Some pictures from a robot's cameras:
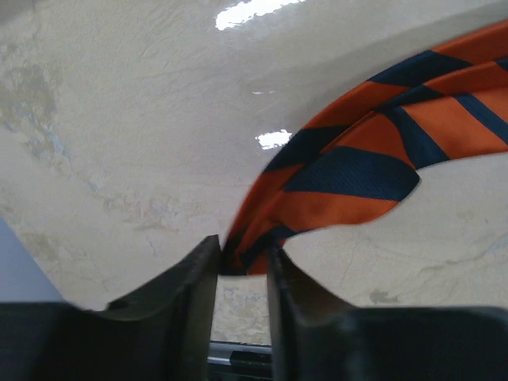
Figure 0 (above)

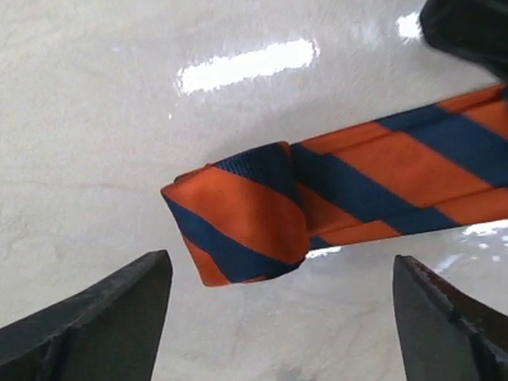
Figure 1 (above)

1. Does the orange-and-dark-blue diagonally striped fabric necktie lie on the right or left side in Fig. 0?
Right.
